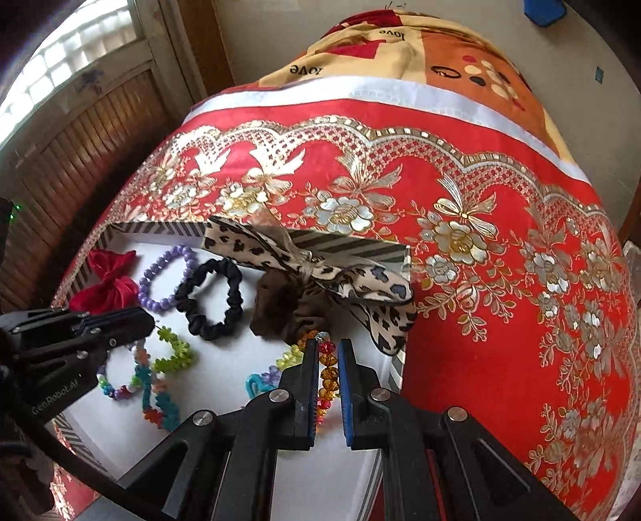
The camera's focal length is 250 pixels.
Let's figure out how wide the brown scrunchie @ column 290, row 308 is. Measure in inches. Answer in a sentence.
The brown scrunchie @ column 290, row 308 is roughly 1.7in across.
Which is nearer in depth, the red cloth @ column 116, row 291 or the leopard-print fabric bow @ column 377, row 293? Answer in a sentence.
Comparing the red cloth @ column 116, row 291 and the leopard-print fabric bow @ column 377, row 293, the smaller distance from the camera belongs to the leopard-print fabric bow.
